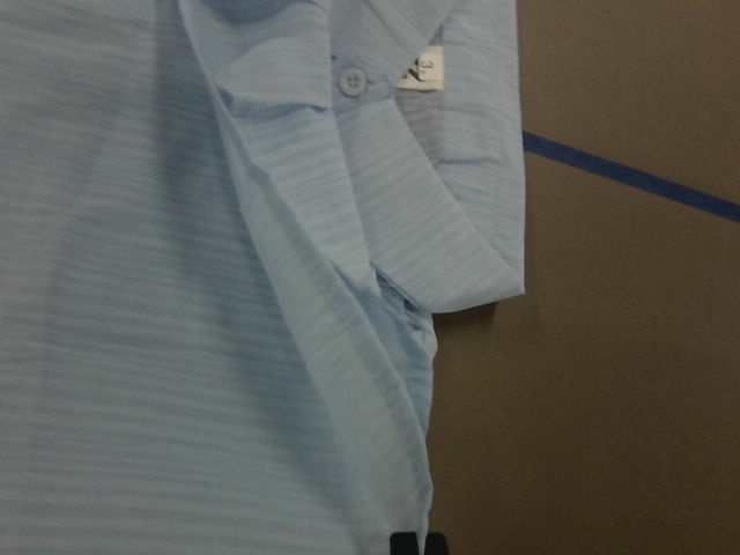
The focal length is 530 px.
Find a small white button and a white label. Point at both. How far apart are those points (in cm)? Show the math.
Small white button: at (353, 80), depth ≈ 23.7 cm
White label: at (422, 68), depth ≈ 24.7 cm
Gap across the image ≈ 3.3 cm
Depth gap = 24.7 - 23.7 = 1.0 cm
Straight-line distance = sqrt(gap across the image^2 + depth gap^2) = sqrt(3.3^2 + 1.0^2) = 3.4 cm
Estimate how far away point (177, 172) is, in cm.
20.6
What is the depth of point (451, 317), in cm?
22.5
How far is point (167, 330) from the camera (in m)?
0.19
